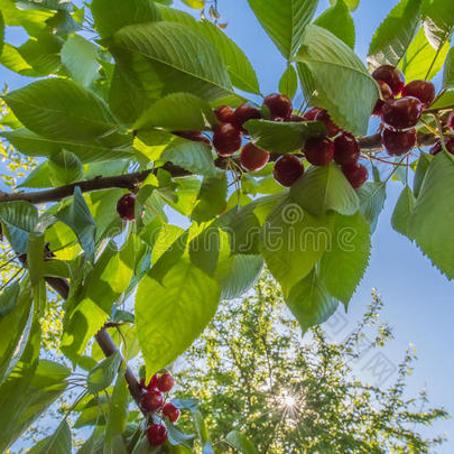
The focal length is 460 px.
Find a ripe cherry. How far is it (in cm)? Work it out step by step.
Pixel: (401, 112)
Endpoints: (382, 119), (422, 107)
Size in pixels = √((422 − 382)² + (119 − 107)²) = 42 px
Physical size ≈ 2.4 cm
Distance = focal length × physical size / size in pixels = 460 × 2.4 / 42 = 26.3 cm
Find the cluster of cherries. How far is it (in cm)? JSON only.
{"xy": [413, 111], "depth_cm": 26.6}
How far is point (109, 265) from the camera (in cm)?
38.2
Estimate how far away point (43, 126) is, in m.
0.301
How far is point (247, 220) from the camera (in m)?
0.281
